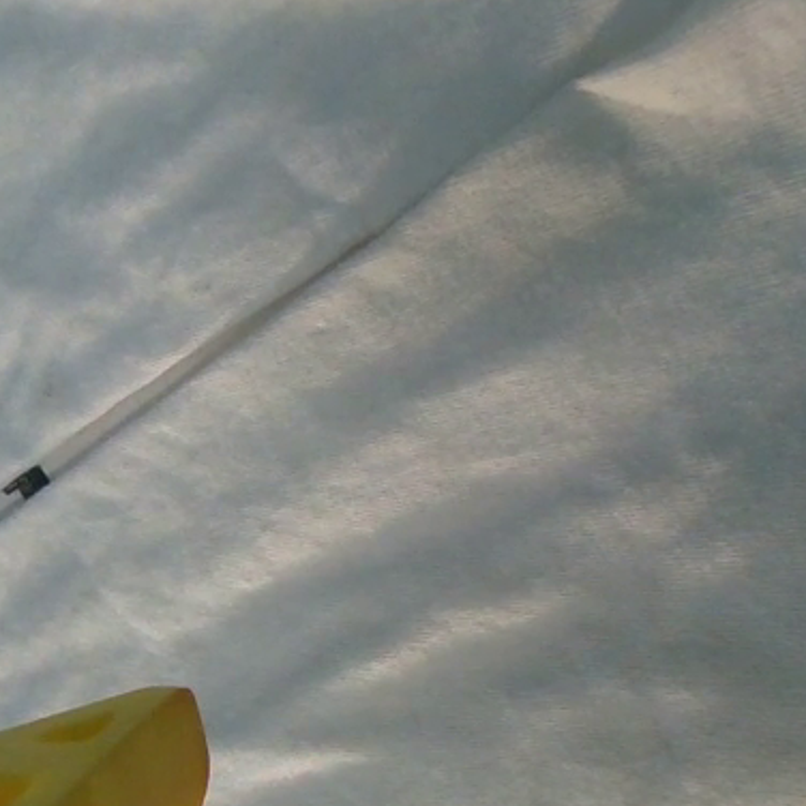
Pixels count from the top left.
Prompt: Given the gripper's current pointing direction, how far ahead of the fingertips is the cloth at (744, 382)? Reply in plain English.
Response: The gripper's remaining advance to be level with the cloth at (744, 382) is 3.5 centimeters.

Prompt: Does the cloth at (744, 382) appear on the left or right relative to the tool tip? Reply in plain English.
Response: The lateral correction needed for the cloth at (744, 382) is to the right.

